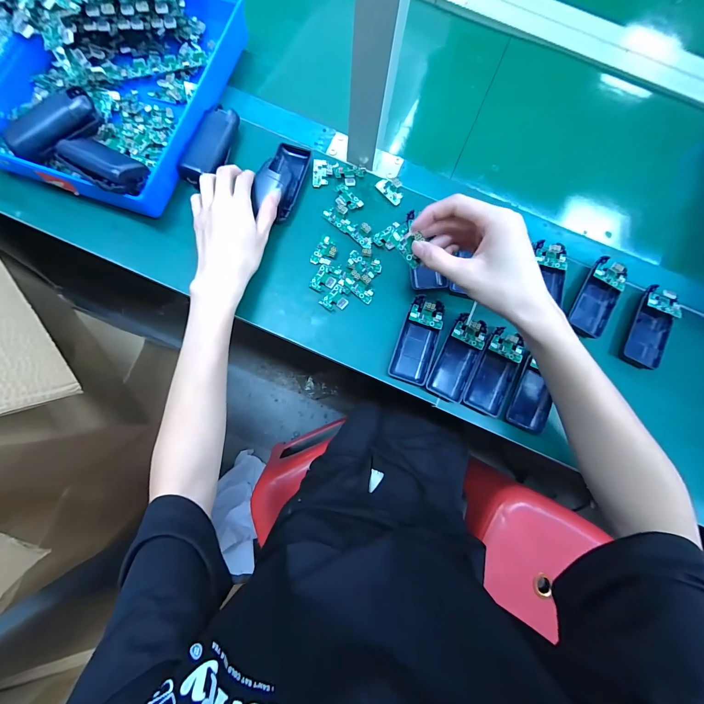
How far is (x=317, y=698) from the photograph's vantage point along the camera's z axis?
233 mm

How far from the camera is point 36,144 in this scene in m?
0.354

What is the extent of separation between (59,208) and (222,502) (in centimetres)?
88.1

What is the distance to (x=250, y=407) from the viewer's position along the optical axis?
1.112 metres

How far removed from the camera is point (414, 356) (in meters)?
0.369

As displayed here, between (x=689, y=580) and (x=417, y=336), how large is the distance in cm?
29.7

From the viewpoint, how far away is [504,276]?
252 millimetres

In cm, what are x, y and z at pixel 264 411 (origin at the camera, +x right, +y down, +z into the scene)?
(-31.1, 21.3, 110.2)

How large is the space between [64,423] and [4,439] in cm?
7.7

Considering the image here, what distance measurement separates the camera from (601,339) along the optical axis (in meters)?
0.386

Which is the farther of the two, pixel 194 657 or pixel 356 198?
pixel 356 198

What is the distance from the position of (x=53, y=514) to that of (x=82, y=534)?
0.105 m

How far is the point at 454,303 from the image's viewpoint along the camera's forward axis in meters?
0.378

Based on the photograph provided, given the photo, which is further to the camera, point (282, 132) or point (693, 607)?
point (282, 132)

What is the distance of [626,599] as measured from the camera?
0.775 ft

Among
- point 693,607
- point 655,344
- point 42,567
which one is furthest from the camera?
point 42,567

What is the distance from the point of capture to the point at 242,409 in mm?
1110

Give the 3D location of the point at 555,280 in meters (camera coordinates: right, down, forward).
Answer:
(0.256, -0.090, 0.390)

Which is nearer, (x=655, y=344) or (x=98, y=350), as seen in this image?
(x=655, y=344)

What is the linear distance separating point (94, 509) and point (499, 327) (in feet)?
2.908

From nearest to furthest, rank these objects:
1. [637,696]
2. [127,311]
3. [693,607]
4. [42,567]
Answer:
[637,696]
[693,607]
[42,567]
[127,311]

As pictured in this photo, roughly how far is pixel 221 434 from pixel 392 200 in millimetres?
361

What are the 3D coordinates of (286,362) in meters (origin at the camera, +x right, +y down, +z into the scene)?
(-0.241, 0.040, 1.137)
